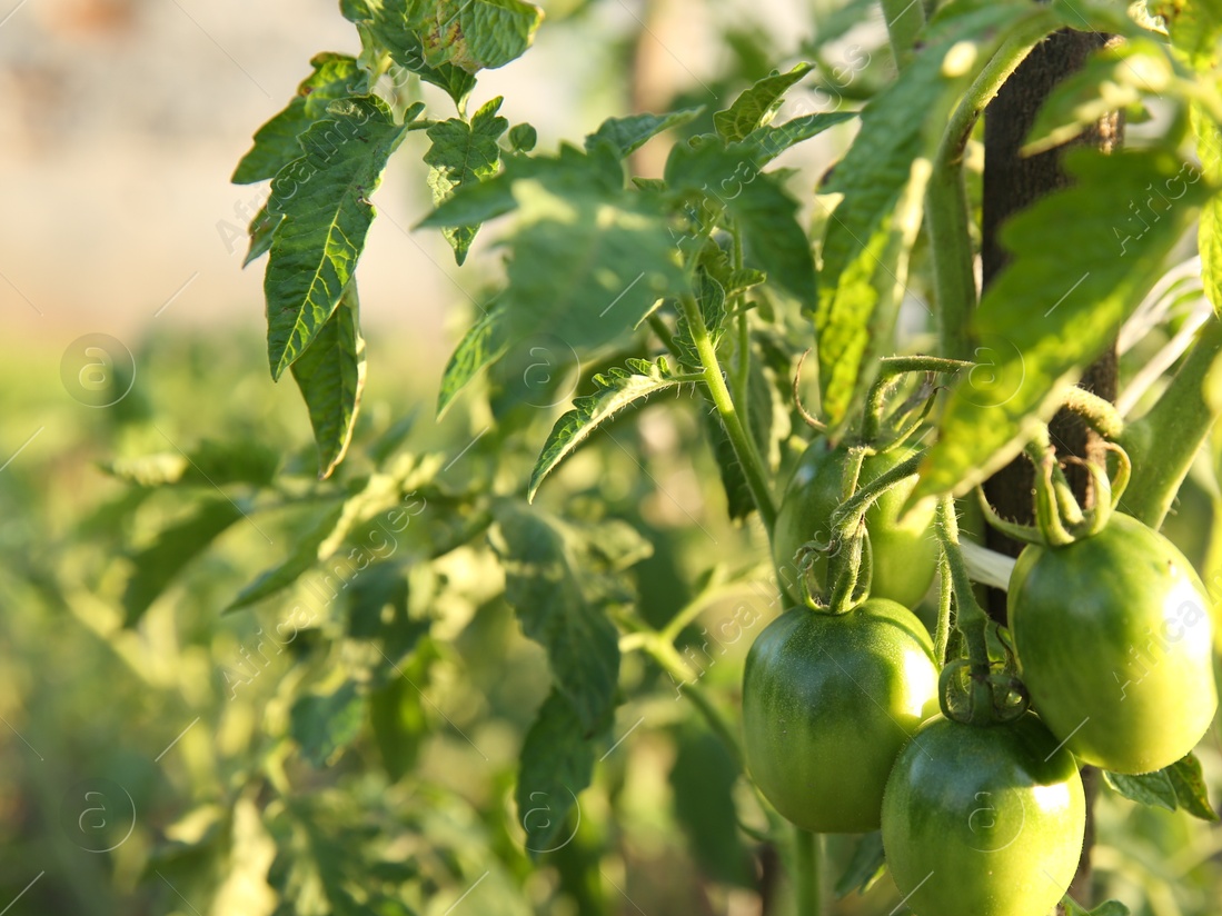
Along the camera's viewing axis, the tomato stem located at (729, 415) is 45 cm out.
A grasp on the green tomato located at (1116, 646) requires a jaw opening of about 4 cm.
